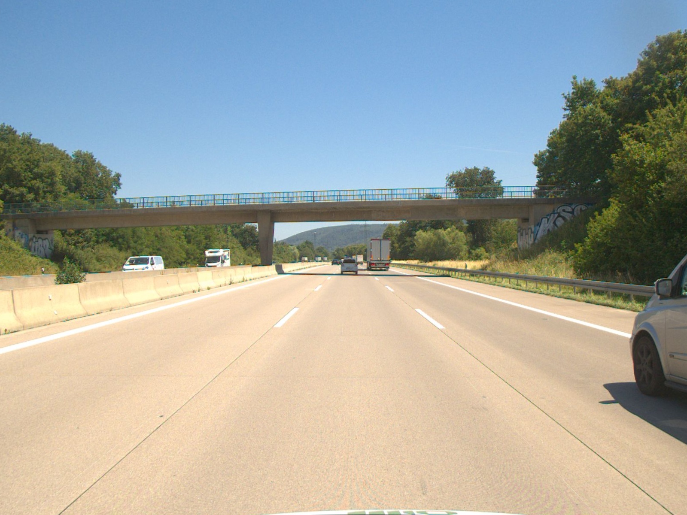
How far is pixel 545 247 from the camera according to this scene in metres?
55.7

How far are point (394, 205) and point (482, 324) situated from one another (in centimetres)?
4696

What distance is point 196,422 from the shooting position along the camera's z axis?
651cm

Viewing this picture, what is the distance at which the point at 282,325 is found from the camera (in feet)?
52.3

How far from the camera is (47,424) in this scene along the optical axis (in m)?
6.47

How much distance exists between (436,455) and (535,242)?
182 ft

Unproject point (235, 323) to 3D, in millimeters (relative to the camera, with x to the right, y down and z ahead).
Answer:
(-2530, 1477, 16361)

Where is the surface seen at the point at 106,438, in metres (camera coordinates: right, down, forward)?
(-2.00, 1.46, 5.95)

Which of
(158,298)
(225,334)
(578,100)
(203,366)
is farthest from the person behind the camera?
(578,100)

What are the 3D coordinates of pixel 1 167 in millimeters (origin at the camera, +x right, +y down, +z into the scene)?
(-38473, -9693, 79337)

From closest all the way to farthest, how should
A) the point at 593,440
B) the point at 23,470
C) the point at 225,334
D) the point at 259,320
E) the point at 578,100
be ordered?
the point at 23,470, the point at 593,440, the point at 225,334, the point at 259,320, the point at 578,100

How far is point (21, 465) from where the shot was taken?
525 centimetres

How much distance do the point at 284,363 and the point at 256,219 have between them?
192 ft

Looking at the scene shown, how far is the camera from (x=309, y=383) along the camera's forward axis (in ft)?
28.2

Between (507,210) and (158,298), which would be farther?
(507,210)

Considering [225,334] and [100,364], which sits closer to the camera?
[100,364]

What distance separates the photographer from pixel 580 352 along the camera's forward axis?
449 inches

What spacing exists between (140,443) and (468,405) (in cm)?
338

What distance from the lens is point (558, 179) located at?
69149 mm

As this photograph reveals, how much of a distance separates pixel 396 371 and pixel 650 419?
3.66 m

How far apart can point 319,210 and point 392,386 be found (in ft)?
192

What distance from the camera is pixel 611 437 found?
5.97 m

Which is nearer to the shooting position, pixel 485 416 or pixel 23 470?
pixel 23 470
